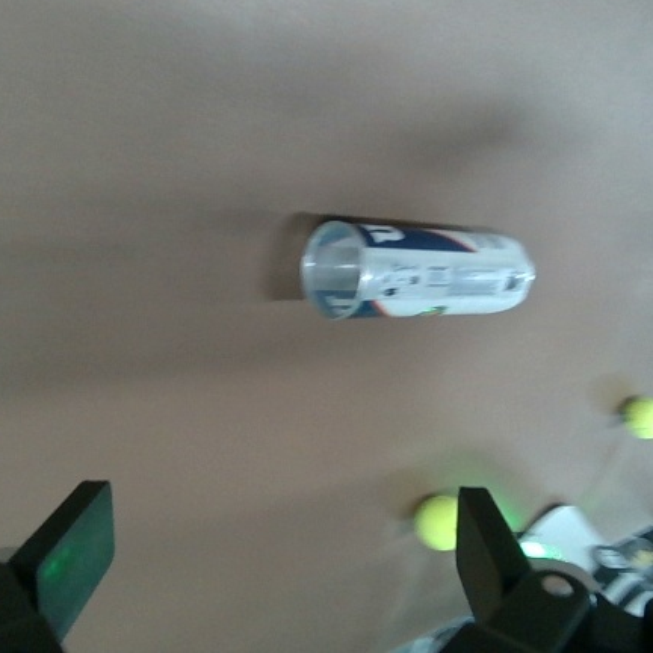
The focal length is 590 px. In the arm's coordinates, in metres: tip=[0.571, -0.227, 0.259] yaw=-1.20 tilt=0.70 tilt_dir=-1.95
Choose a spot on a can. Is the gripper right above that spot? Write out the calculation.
Can: at (363, 271)
Where the gripper would land: (75, 211)
Gap right in the image ≈ 0.172 m
Gap up in the image ≈ -0.064 m
Image right, in the arm's axes = (cos(yaw), sin(yaw)) = (cos(-1.20), sin(-1.20)) = (0.362, -0.932)
Image up, in the arm's axes = (-sin(yaw), cos(yaw)) = (0.932, 0.362)
Move = gap right × image right + gap up × image up = 0.172 × (0.362, -0.932) + (-0.064) × (0.932, 0.362) = (0.003, -0.183) m
Goal = tip + move = (0.571, -0.227) + (0.003, -0.183) = (0.574, -0.410) m
Distance to move = √(0.003² + (-0.183)²) = 0.183 m
Lined up (within 0.02 m)? 0.183 ≥ 0.02, so no
